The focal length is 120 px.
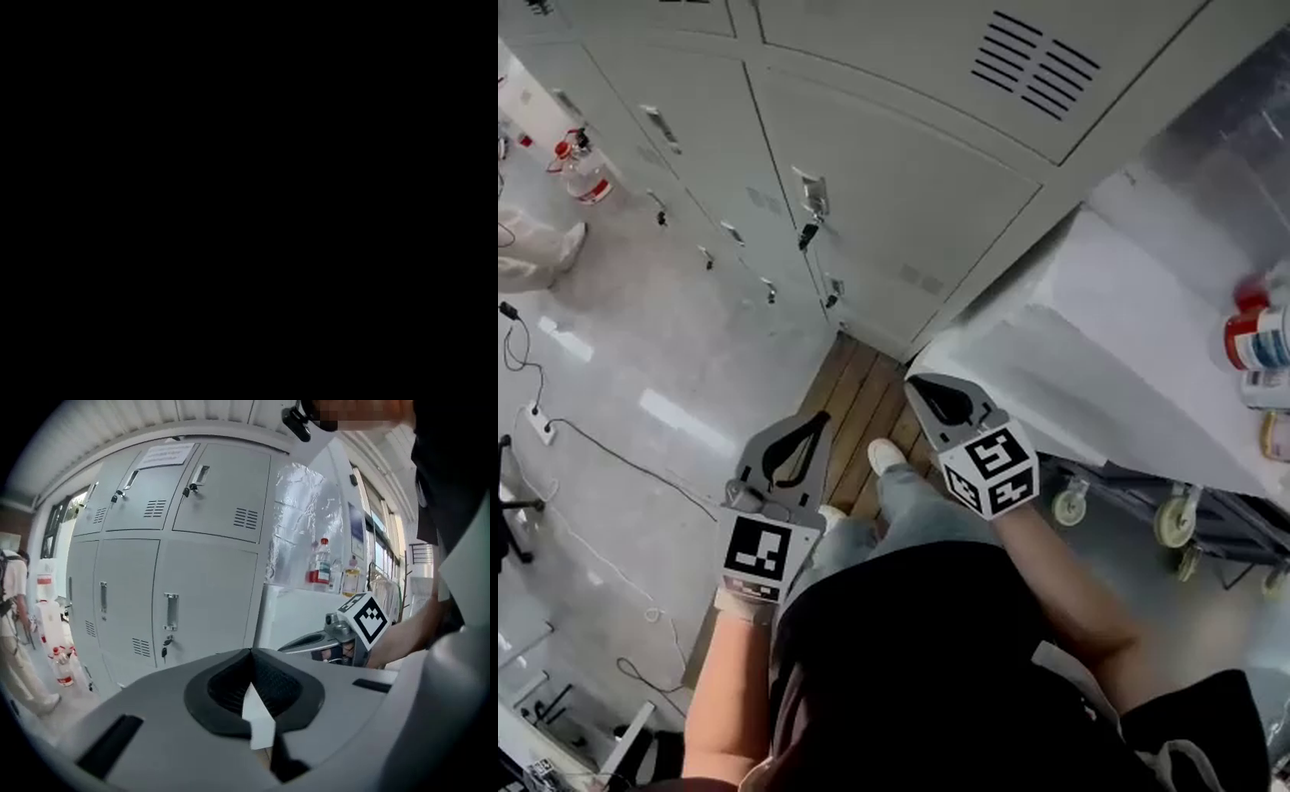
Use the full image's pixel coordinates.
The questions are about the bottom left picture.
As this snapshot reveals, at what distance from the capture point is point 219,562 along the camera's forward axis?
0.976 ft

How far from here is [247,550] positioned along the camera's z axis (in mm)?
311

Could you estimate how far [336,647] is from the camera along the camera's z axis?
0.443ft

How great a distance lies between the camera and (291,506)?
0.396 m

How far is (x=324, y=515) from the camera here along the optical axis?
0.431m

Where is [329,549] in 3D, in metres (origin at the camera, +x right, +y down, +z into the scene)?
(0.354, -0.198, 0.415)

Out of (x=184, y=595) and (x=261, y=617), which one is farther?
(x=261, y=617)

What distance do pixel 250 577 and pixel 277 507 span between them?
32.8 cm

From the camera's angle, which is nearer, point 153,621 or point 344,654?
point 344,654

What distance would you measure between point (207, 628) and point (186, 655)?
0.391 feet

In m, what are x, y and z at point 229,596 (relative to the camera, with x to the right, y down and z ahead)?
(-0.047, 0.002, 0.313)

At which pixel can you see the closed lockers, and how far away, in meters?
(206,591), 0.298 meters

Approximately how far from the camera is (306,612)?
313 millimetres

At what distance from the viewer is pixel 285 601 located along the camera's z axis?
0.979 ft

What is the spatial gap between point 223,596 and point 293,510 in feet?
1.493

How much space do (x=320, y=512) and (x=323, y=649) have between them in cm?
60.9

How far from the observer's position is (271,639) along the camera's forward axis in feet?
1.001
